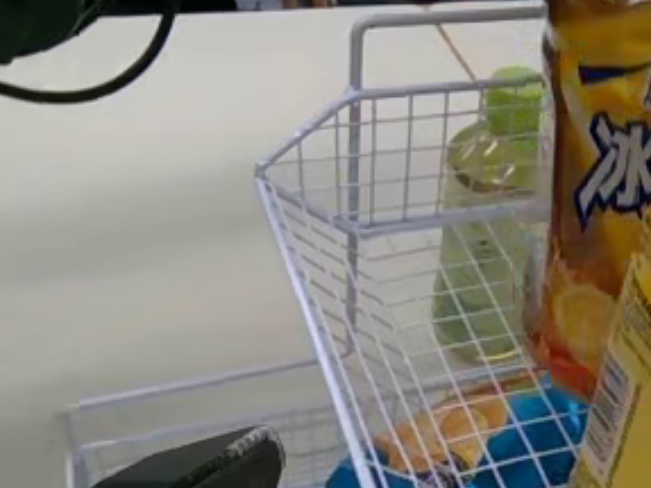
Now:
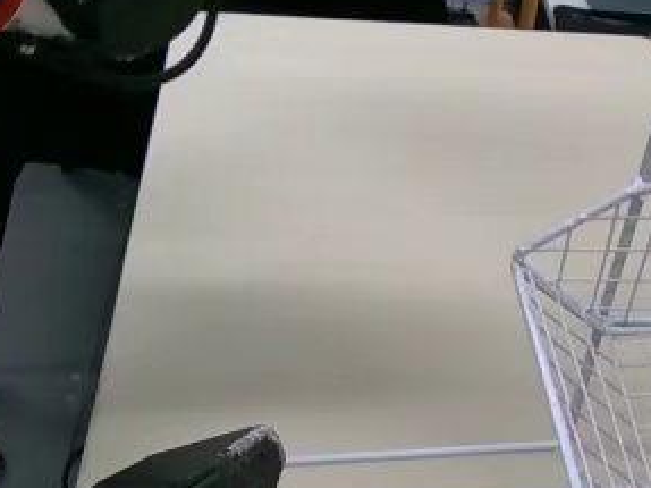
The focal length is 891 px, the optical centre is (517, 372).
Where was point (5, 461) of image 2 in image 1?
out of view
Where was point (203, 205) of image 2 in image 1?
out of view
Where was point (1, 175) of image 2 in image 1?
out of view
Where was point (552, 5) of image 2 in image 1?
out of view
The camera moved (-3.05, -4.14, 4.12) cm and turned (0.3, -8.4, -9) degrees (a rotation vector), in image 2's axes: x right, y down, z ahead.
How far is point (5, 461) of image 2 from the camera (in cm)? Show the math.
Match in image 1: out of view, so can't triangulate
Depth by eye: about 123.8 cm
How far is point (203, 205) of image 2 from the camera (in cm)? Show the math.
Match in image 1: out of view, so can't triangulate
Depth by eye: about 53.1 cm
